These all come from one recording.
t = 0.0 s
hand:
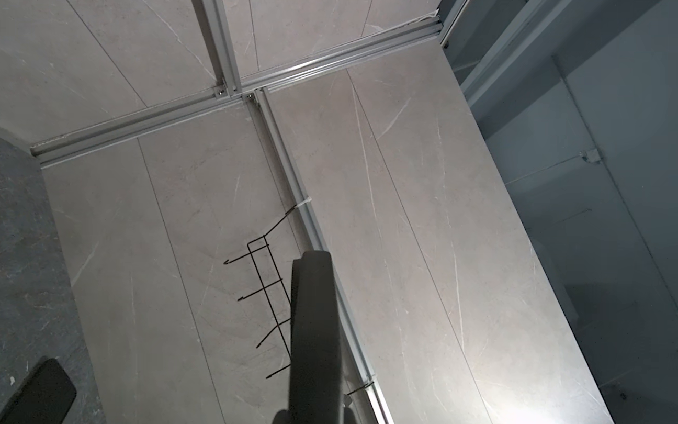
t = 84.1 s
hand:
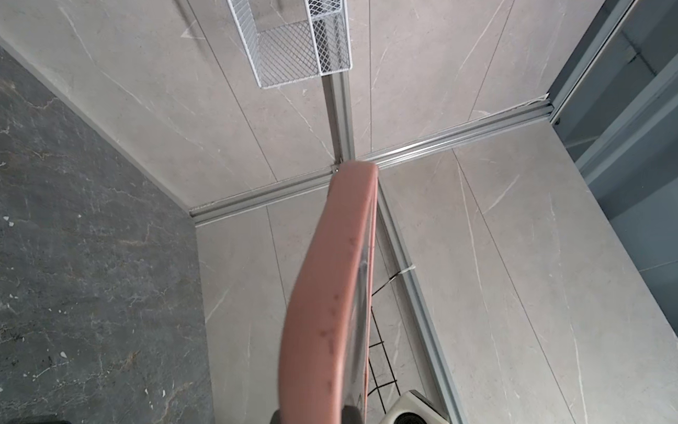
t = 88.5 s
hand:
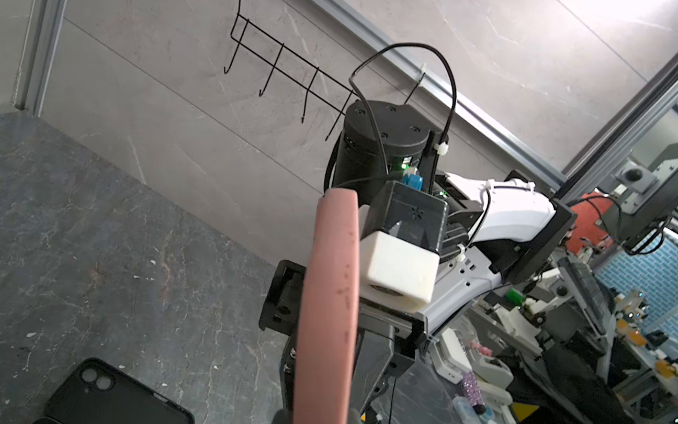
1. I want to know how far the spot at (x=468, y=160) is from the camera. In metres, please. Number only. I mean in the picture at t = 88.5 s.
0.733
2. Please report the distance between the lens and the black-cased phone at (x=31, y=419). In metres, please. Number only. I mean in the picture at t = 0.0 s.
0.416
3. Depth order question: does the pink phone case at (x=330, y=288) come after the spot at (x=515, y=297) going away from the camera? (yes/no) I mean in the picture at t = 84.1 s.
no
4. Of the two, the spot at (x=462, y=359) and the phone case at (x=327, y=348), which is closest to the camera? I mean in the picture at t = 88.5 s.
phone case at (x=327, y=348)
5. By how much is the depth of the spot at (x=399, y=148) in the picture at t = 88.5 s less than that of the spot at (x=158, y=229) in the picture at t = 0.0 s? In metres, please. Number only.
0.493
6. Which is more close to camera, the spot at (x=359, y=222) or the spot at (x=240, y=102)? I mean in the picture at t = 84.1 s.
spot at (x=359, y=222)
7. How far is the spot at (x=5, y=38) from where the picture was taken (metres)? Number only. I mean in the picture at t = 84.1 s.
0.419
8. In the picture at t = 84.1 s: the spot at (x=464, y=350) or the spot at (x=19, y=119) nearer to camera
spot at (x=19, y=119)
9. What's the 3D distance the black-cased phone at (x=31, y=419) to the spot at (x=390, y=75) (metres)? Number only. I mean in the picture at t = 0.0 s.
0.892
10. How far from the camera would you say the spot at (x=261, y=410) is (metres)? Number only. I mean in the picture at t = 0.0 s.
0.676
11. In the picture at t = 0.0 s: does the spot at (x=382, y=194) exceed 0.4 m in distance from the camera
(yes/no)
yes
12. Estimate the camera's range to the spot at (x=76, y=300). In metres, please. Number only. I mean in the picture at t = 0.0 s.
0.673
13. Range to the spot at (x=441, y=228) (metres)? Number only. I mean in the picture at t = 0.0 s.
0.809
